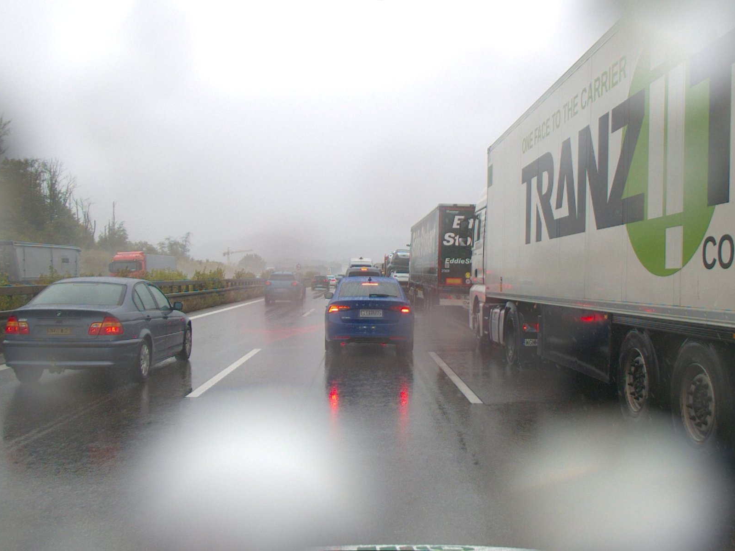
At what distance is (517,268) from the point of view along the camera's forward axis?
40.3ft

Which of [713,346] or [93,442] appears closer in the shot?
[713,346]

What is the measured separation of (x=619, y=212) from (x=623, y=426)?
6.96 ft

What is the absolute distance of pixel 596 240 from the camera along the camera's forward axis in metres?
8.21

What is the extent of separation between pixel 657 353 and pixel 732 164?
219 cm

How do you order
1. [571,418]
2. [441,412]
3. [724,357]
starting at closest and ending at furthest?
1. [724,357]
2. [571,418]
3. [441,412]

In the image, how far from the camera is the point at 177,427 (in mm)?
7414

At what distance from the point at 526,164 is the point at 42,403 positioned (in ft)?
25.3

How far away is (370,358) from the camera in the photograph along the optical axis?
1373 centimetres

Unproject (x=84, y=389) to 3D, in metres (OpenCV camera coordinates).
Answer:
(-3.48, 1.34, 9.20)

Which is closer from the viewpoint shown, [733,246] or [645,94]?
[733,246]

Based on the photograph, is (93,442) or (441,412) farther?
(441,412)

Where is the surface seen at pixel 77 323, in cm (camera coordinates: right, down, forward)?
(-361, 57, 930)

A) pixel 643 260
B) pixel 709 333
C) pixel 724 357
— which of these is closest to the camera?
pixel 724 357

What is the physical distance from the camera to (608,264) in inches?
303

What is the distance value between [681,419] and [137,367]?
691 cm

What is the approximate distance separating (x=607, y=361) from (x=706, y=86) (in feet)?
10.6

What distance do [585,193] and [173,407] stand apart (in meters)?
5.39

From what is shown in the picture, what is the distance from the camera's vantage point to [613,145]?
778 cm

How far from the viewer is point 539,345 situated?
39.8 feet

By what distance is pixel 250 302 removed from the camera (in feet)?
127

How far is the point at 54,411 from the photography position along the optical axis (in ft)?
30.1

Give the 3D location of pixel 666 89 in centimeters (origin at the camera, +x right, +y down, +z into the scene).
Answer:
(262, -155, 645)
